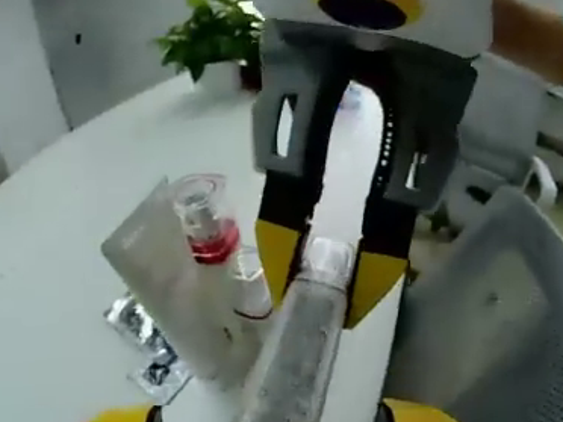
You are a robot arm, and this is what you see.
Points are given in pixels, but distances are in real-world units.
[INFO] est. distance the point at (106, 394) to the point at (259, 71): 99.0 centimetres.
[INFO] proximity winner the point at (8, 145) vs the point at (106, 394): The point at (106, 394).
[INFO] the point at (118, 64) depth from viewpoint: 237.6 centimetres.
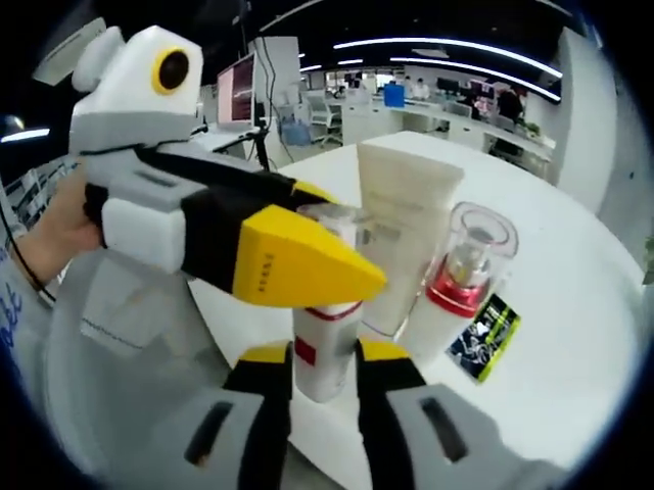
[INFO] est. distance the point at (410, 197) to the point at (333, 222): 5.1 centimetres.
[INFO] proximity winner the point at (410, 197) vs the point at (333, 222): The point at (333, 222).
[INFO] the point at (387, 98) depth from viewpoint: 220.0 centimetres.
